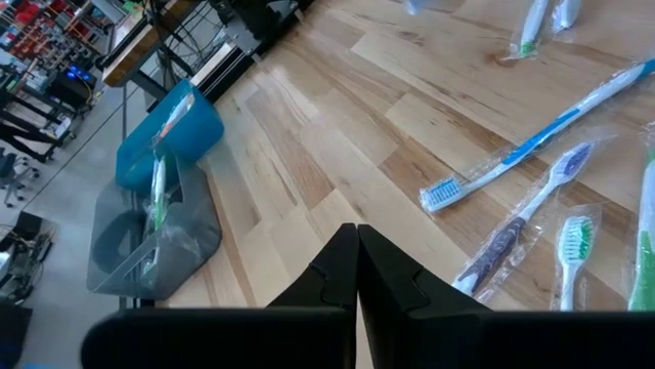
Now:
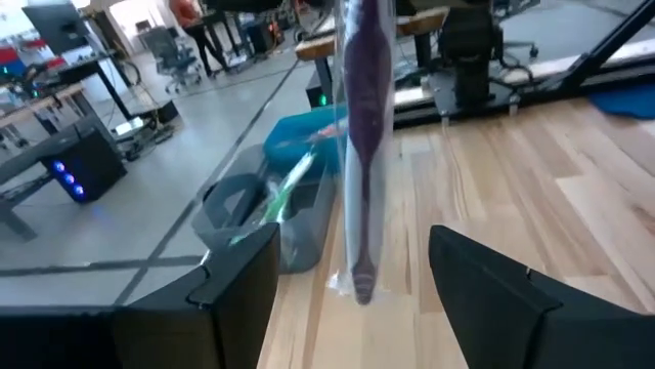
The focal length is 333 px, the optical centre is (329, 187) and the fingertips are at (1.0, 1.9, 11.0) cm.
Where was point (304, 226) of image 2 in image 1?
[184, 217]
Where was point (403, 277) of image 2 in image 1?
[286, 195]
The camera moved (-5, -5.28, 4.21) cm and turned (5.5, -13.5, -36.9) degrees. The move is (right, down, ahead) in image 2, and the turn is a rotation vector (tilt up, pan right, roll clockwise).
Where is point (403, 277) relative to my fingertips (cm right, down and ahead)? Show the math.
Same point in image 1: (286, 195)
Lens distortion: small
With the camera's turn undone = (286, 195) rotated by (-5.5, 13.5, 36.9) degrees = (353, 222)
Parallax in y = 222 − 277 = -55 px
Pixels from centre = 222 − 187 = 35 px
Depth = (focal length × move down − pixels from centre × move ahead) / parallax = (333 × (-5.28) − 35 × 4.21) / (-55) = (-1758.24 − 147.35) / (-55) = -1905.59 / (-55) = 34.6 cm
Right of the camera = (x − centre x) × depth / focal length = (403 − 329) × 34.6 / 333 = 7.7 cm
Down from the camera = (y − centre y) × depth / focal length = (277 − 187) × 34.6 / 333 = 9.4 cm
Offset = (right, down, depth) − fingertips = (7.7, 9.4, 34.6) − (1.0, 1.9, 11.0) = (6.7, 7.5, 23.6) cm
Between the fingers? no
